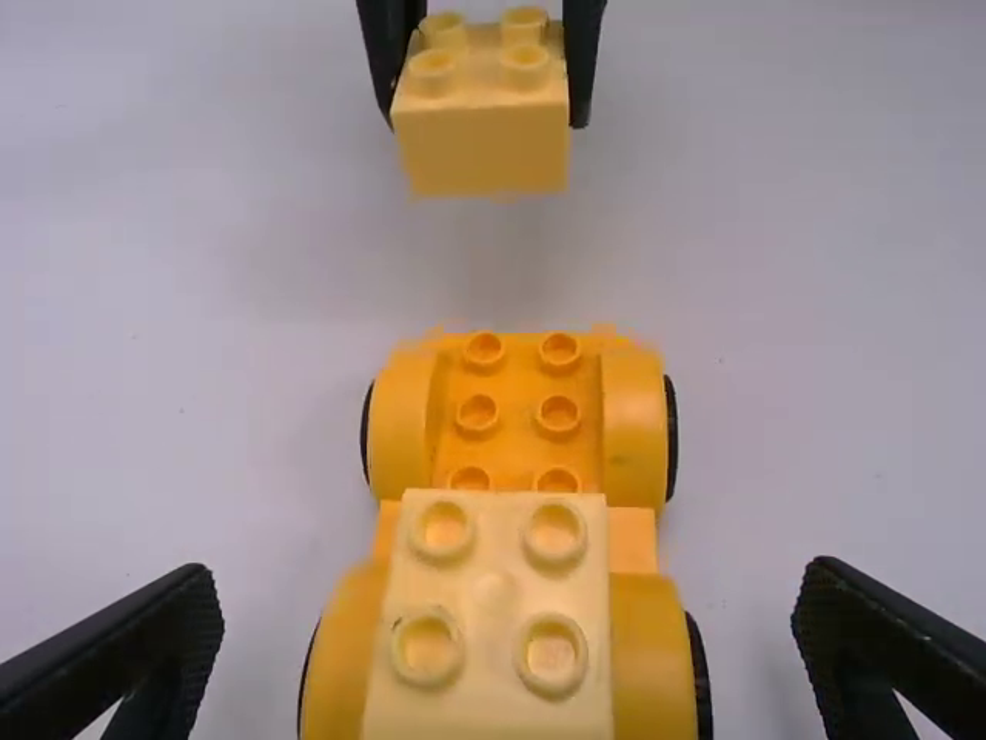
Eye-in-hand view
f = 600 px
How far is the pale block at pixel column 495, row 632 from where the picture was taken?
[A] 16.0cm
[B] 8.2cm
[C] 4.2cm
[B]

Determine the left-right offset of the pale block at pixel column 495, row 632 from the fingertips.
left: 0.2cm

